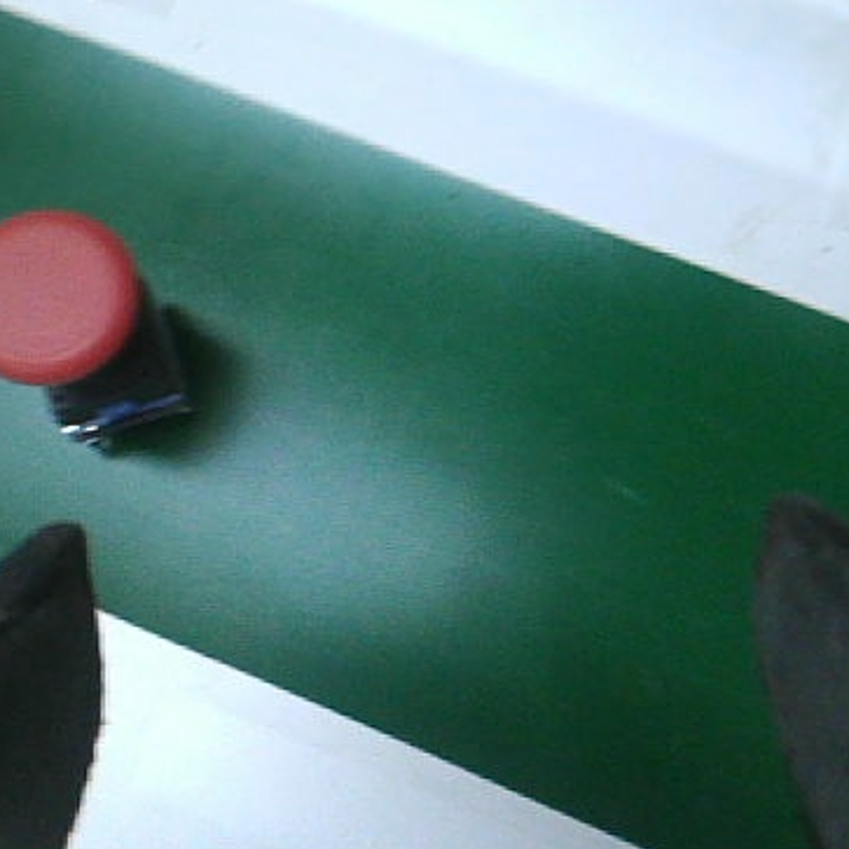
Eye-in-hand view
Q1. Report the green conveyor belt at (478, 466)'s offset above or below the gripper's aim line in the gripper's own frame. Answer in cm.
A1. Down: 7.6 centimeters

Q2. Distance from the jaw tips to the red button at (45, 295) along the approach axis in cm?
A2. 10.8 centimeters

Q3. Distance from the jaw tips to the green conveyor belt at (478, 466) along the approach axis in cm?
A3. 16.3 centimeters

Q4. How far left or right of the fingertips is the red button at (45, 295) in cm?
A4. Left: 7.5 centimeters

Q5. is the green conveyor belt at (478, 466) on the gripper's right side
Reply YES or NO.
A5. YES

